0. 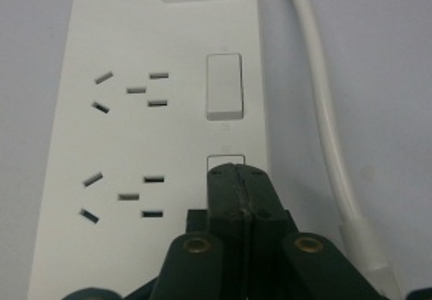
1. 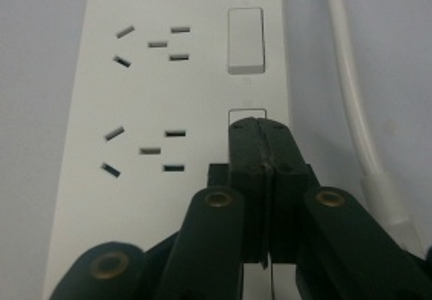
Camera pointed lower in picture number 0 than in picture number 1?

No

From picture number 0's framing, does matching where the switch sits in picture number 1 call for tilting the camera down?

Yes

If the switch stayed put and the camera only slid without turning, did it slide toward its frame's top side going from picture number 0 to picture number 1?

No

